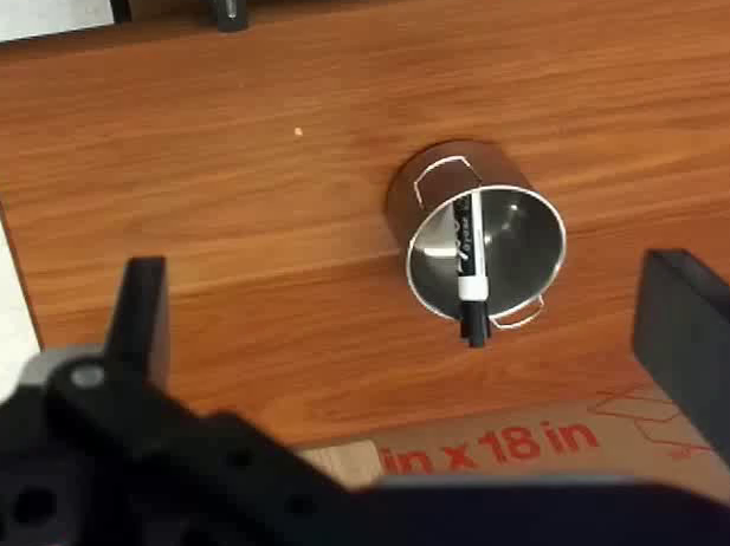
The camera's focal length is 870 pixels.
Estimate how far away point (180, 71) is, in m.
0.53
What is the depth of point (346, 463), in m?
0.68
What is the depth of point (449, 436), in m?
0.69
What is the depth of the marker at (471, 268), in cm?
54.7
